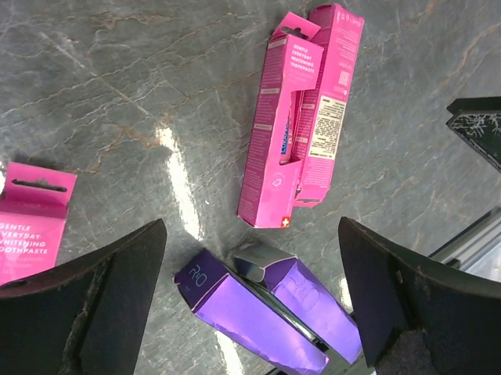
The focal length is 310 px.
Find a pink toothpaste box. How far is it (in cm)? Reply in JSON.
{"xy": [291, 69], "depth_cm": 24.4}
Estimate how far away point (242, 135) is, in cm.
27.1
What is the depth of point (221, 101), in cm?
25.4
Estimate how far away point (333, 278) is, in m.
0.39
